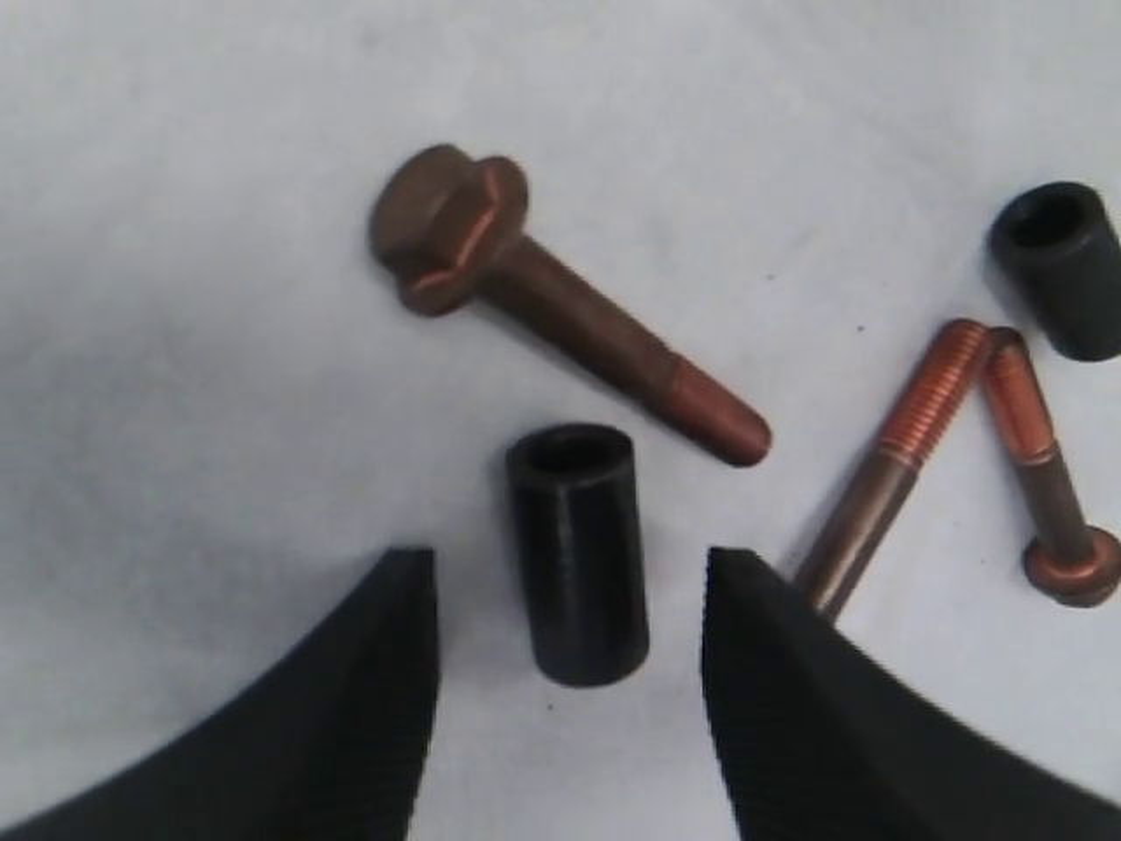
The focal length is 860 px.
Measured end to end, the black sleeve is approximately 3.6 cm.
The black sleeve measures 1.6 cm across.
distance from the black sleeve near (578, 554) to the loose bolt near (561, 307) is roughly 3.2 cm
